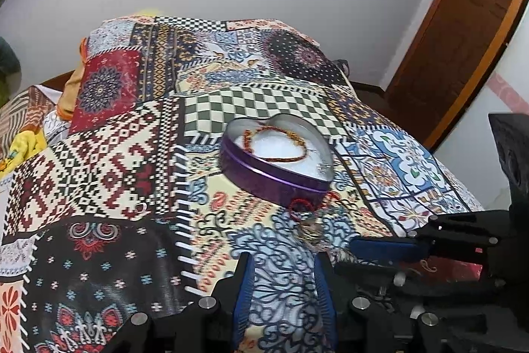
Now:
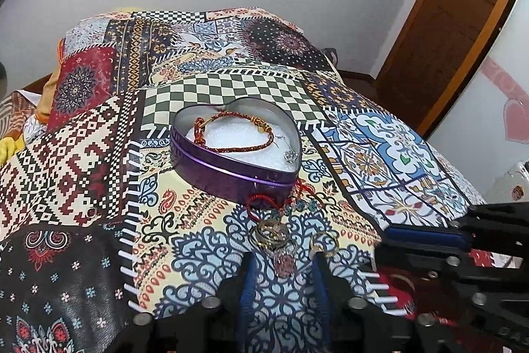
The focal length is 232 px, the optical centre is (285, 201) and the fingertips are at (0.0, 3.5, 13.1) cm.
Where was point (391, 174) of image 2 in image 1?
[403, 186]
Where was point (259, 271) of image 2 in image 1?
[302, 260]
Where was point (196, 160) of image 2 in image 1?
[248, 167]
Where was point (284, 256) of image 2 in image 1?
[322, 249]
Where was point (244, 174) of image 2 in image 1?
[288, 180]
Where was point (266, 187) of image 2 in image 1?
[305, 193]
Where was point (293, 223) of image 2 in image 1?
[326, 224]
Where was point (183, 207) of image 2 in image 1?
[234, 206]
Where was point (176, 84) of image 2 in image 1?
[214, 95]
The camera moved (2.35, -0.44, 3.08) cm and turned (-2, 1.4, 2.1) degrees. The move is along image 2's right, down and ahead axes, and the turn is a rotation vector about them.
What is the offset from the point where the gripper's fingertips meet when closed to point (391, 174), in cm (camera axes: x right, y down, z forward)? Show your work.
Same point in image 1: (403, 186)
Lens distortion: too large to triangulate
Depth: about 23.6 cm
Right of the camera: about 11.8 cm
Down from the camera: about -3.0 cm
From the fingertips = (right, down, depth) - fingertips = (11.8, -3.0, 23.6) - (0.0, 3.5, 13.1) = (11.8, -6.5, 10.5) cm
Between the fingers? no
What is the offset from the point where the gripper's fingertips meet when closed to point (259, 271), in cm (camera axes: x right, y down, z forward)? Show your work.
Same point in image 1: (302, 260)
Lens distortion: small
With the camera's turn undone = (302, 260) rotated by (2, -1.4, -2.1) degrees = (298, 251)
Shift in x = 298 - 259 = 39 px
Pixels from centre = 298 - 285 = 13 px
Depth = (focal length * move right - pixels from centre * move ahead) / shift = (232 * 2.35 - 13 * 3.08) / 39 = (545.2 - 40.04) / 39 = 505.16 / 39 = 13.0 cm
Right of the camera: about -1.5 cm
Down from the camera: about 4.1 cm
From the fingertips = (right, down, depth) - fingertips = (-1.5, 4.1, 13.0) - (0.0, 3.5, 13.1) = (-1.5, 0.6, -0.1) cm
Between the fingers? yes
